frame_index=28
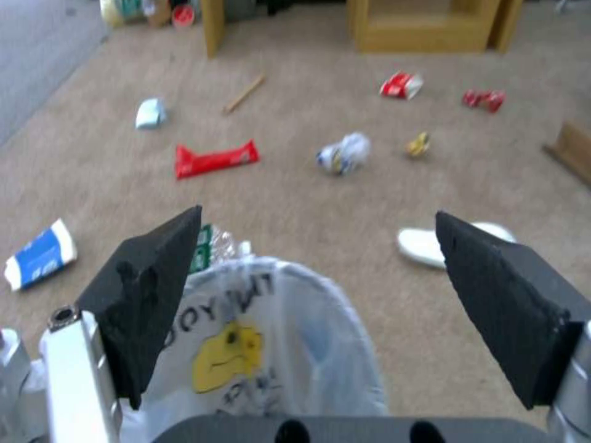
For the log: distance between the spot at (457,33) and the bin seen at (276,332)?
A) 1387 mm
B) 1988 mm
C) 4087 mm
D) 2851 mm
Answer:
A
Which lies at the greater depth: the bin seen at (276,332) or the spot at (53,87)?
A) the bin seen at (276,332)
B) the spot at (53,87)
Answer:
B
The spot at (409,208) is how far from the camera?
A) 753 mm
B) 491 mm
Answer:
A
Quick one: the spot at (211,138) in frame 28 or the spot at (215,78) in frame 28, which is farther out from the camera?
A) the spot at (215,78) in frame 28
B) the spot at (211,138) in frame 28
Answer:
A
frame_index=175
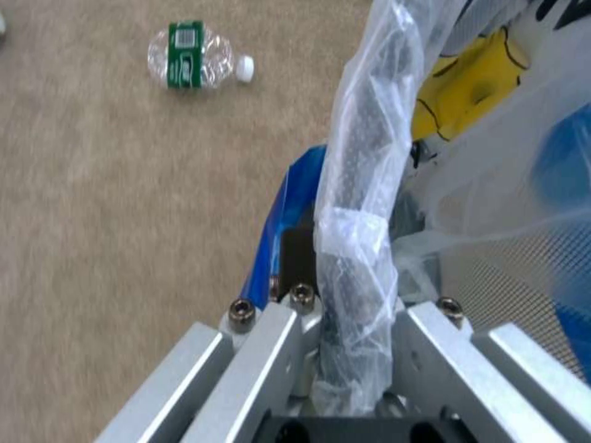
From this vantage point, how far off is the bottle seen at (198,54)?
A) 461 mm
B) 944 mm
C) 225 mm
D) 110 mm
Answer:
A
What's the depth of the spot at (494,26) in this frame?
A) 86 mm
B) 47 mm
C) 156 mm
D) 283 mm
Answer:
C
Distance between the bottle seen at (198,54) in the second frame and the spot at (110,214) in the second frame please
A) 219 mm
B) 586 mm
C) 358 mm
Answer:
A
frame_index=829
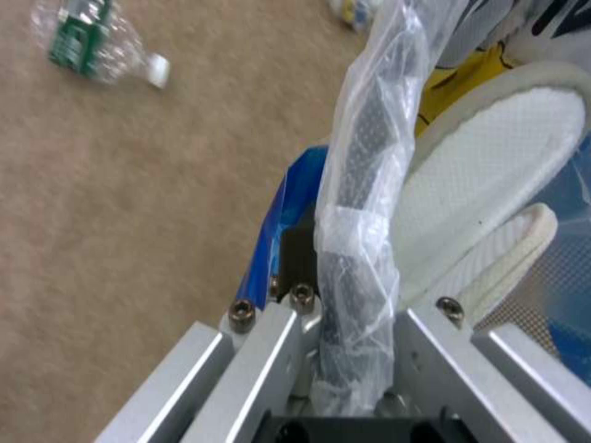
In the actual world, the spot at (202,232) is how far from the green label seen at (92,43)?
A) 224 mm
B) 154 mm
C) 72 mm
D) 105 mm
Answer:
A
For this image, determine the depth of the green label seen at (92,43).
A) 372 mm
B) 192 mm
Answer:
A
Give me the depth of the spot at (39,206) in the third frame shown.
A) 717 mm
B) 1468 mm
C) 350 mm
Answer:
C
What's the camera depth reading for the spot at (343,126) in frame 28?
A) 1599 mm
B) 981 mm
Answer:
B
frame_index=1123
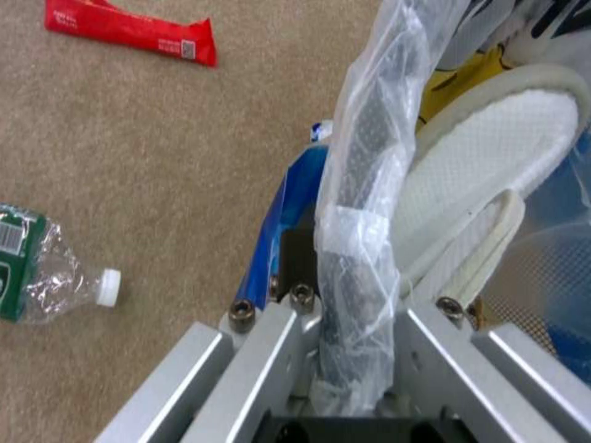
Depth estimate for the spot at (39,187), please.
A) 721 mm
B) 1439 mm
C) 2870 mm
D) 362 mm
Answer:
D
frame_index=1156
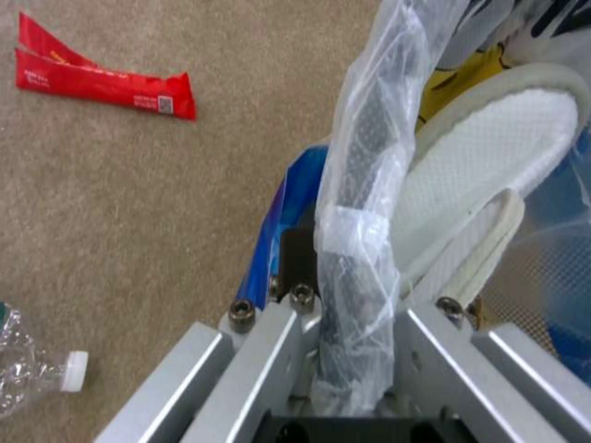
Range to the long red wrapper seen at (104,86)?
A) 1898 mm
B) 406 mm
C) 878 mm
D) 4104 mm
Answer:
B
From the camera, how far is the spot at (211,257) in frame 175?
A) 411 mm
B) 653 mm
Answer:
A
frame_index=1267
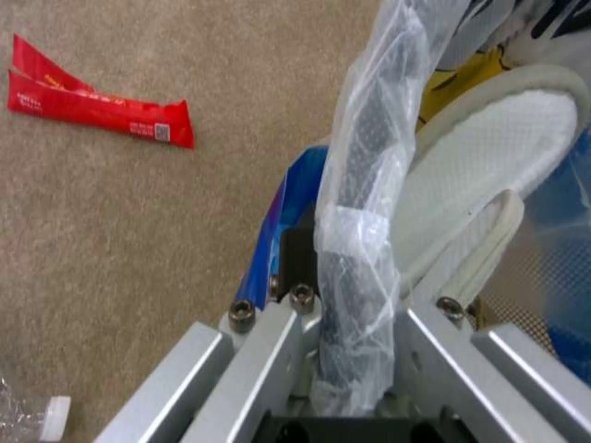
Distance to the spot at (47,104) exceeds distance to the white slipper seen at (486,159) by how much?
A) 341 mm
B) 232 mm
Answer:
B
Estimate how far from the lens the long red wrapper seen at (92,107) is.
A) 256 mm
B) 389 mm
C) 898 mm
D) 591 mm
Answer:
B
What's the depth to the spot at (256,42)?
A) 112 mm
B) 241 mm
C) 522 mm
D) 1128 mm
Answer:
C
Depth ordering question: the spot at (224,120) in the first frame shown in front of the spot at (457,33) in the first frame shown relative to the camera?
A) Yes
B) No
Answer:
A
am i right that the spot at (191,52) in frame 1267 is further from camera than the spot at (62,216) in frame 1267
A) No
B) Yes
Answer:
B
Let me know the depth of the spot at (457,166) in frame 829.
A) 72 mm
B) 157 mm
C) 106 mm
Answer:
B
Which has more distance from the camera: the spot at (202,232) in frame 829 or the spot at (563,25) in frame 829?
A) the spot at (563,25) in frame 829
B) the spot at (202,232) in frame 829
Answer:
B
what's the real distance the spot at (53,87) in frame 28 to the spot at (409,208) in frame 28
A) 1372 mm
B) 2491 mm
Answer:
A
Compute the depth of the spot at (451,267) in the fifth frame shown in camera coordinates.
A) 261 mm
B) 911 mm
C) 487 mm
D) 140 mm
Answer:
D
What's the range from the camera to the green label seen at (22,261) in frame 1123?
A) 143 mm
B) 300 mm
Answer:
B
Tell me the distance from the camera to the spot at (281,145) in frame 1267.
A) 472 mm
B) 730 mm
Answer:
A
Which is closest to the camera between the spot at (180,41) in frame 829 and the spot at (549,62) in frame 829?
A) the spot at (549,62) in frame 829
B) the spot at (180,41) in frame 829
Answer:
A
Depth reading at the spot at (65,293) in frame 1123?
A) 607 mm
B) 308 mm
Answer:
B
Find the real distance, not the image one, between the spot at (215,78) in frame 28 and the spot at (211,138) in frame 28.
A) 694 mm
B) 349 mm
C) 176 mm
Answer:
B
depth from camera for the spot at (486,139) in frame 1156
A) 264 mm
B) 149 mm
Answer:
B
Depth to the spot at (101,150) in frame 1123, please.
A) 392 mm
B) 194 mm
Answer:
A
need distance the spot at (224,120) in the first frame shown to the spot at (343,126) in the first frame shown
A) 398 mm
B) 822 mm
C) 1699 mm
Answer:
A
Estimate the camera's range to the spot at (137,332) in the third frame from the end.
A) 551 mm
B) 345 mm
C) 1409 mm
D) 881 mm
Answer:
B
